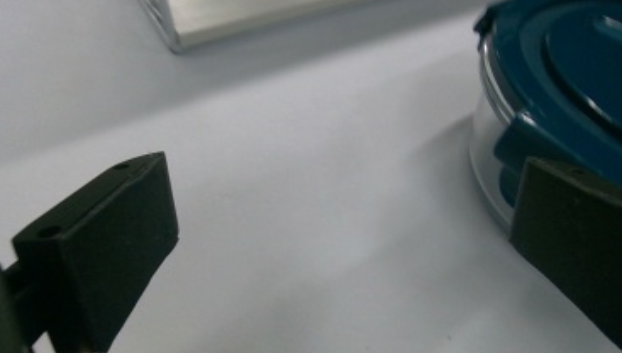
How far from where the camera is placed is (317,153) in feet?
0.627

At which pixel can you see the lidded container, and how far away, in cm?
(585,84), 12.5 cm

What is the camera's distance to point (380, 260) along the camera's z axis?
0.509 ft

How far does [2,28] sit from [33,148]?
121mm

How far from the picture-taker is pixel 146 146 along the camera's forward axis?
188mm

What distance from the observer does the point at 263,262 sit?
6.01 inches

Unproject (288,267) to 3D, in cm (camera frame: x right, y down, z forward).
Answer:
(-0.9, 3.7, 15.2)

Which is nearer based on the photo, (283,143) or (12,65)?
(283,143)

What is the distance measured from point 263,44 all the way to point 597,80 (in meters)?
0.188

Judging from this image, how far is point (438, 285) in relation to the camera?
0.490 feet

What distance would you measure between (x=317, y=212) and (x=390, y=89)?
10.2 cm

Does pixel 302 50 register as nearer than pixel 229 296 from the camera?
No

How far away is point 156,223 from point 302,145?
11.5cm

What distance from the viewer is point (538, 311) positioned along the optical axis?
0.144 m

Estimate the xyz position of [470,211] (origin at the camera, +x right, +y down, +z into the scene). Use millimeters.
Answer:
(76, 17, 173)

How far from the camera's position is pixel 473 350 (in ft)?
0.440

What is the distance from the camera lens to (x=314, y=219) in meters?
0.166
